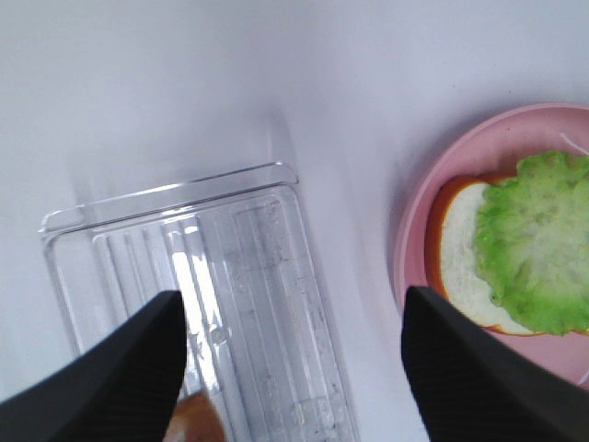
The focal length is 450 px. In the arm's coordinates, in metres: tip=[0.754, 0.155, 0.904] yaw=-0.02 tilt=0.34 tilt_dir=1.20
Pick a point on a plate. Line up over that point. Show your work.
Plate: at (525, 131)
Where the gripper would land: (255, 238)
Gap right in the picture ≈ 0.173 m
Gap up in the picture ≈ 0.071 m
Picture right, in the arm's axes = (cos(yaw), sin(yaw)) = (cos(-0.02), sin(-0.02)) = (1.000, -0.020)
Picture up, in the arm's axes = (-sin(yaw), cos(yaw)) = (0.020, 1.000)
Move = gap right × picture right + gap up × picture up = 0.173 × (1.000, -0.020) + 0.071 × (0.020, 1.000) = (0.174, 0.068) m
New position = tip + move = (0.754, 0.155) + (0.174, 0.068) = (0.928, 0.223) m
Distance to move = √(0.174² + 0.068²) = 0.187 m
Lined up before the move (within 0.02 m)? 0.187 ≥ 0.02, so no
